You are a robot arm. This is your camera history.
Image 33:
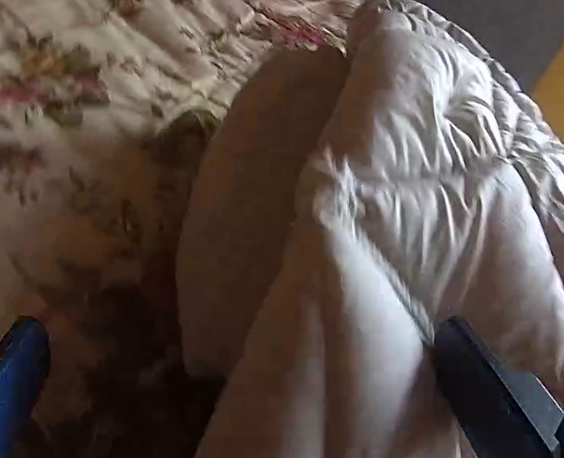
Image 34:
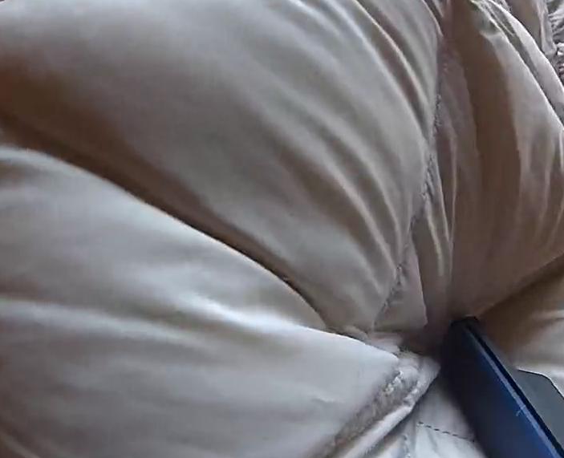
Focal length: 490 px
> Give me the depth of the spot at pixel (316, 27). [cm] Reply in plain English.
I'd say 7.3 cm.
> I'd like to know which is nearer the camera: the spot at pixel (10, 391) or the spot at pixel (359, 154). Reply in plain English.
The spot at pixel (10, 391).
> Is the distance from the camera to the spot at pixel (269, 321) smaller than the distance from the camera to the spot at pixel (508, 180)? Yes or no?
yes
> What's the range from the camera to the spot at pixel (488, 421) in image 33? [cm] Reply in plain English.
Around 8.9 cm.
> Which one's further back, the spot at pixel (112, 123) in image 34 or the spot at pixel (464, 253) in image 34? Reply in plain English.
The spot at pixel (464, 253) in image 34 is more distant.
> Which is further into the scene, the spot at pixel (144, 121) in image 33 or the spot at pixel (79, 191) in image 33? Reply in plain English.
Looks like the spot at pixel (144, 121) in image 33.
